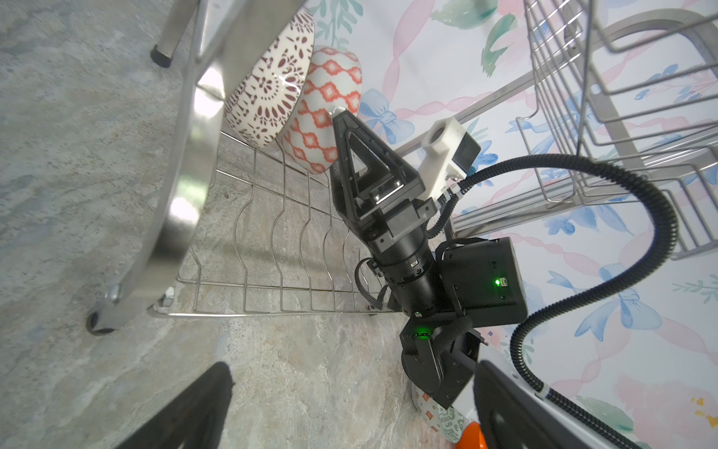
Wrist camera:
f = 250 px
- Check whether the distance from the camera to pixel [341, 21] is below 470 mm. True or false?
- true
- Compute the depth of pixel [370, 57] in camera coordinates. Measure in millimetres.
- 394 mm
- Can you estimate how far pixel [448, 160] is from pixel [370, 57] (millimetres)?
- 262 mm
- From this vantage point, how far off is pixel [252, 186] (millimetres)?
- 286 mm
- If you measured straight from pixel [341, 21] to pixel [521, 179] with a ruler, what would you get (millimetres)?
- 614 mm
